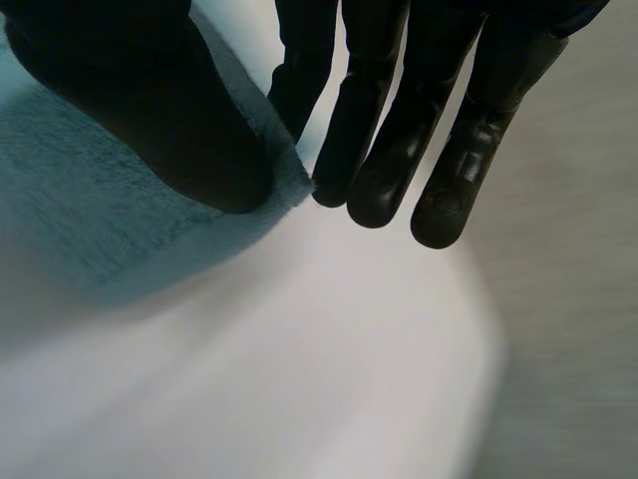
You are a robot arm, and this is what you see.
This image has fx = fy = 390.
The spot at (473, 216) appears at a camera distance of 619 millimetres.
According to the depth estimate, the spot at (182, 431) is 220 millimetres from the camera.
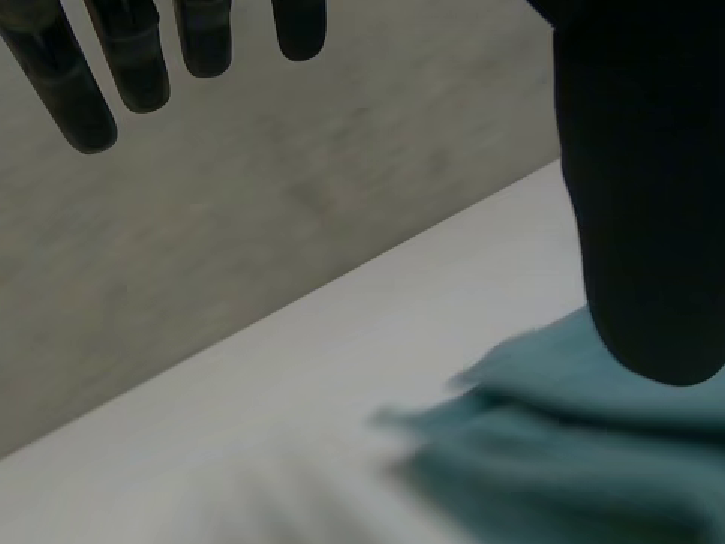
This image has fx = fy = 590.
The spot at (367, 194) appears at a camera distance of 720 millimetres.
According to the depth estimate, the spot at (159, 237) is 615 millimetres from the camera.
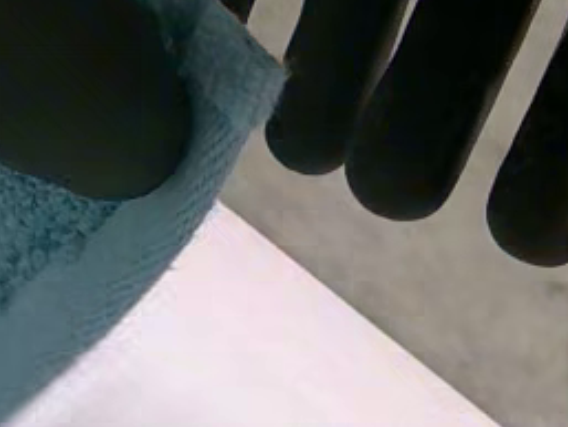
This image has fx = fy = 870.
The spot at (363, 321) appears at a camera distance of 641 millimetres.
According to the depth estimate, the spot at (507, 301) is 630 millimetres from the camera.
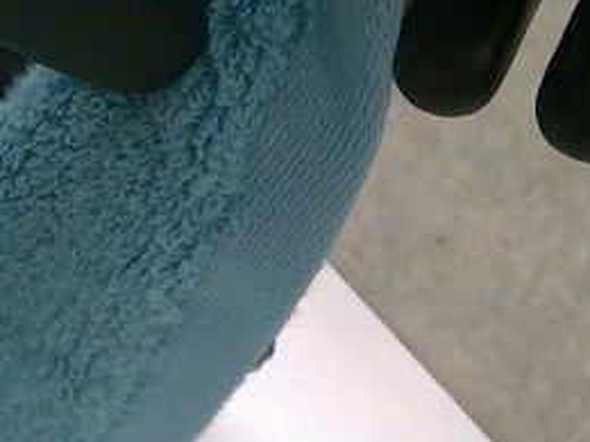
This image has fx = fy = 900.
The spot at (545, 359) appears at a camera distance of 788 millimetres.
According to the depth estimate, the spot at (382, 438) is 705 millimetres from the camera.
